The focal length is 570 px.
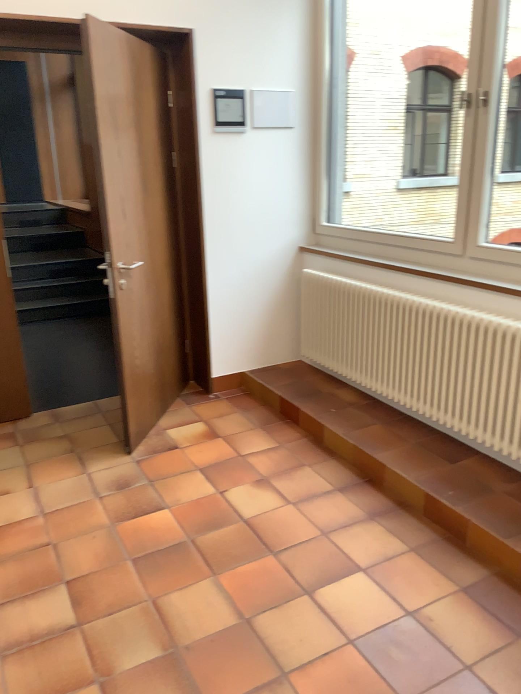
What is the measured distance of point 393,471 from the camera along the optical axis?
2.65 metres

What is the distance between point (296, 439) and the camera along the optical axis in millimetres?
3248

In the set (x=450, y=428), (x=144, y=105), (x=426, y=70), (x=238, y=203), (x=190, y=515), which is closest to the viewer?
(x=190, y=515)

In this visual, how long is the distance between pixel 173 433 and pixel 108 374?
992mm

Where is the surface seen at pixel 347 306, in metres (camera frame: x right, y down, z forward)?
(0.52, -0.19, 3.38)

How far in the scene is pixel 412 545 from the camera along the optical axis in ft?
7.60

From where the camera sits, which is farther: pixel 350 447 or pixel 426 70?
pixel 426 70

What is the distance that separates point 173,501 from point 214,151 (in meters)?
2.05

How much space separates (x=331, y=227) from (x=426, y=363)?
128 cm

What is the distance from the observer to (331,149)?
12.6 feet

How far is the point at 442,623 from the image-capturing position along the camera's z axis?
6.27ft

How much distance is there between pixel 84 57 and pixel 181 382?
80.3 inches

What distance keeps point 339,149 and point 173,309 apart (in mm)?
1549

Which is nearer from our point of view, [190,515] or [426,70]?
[190,515]

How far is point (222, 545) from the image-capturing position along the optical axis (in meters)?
2.34

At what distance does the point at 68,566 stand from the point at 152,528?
369 millimetres

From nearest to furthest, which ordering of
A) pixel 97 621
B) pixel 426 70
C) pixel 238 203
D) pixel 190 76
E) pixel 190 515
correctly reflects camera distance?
pixel 97 621 < pixel 190 515 < pixel 190 76 < pixel 238 203 < pixel 426 70

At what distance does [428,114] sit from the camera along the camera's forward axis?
14.2 feet

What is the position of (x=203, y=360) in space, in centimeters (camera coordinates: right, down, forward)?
(-37, 14, 381)

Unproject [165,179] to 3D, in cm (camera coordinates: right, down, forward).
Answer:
(-60, -103, 368)

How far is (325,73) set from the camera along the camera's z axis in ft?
12.1

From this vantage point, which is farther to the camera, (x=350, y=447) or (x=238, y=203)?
(x=238, y=203)

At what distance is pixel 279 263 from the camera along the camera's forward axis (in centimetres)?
390
